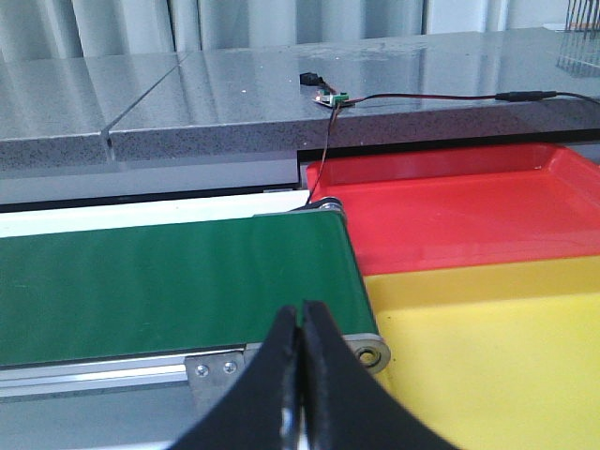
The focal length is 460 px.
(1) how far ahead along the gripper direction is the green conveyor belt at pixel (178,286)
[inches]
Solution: 6.9 inches
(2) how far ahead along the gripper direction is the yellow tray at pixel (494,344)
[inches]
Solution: 7.4 inches
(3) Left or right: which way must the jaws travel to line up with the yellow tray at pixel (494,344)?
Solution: Right
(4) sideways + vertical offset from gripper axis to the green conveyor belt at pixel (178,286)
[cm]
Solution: 8.4 centimeters left, 8.3 centimeters down
